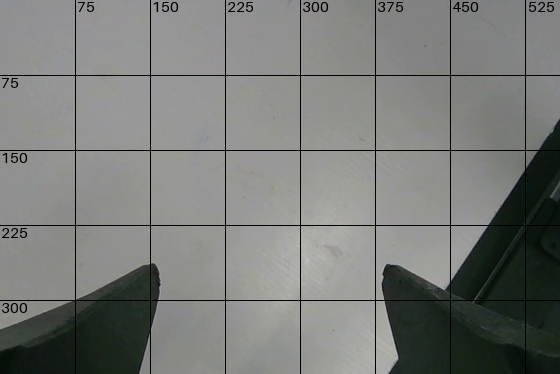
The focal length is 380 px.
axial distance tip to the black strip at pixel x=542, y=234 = 17.2 centimeters
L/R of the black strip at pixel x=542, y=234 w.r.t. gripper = right
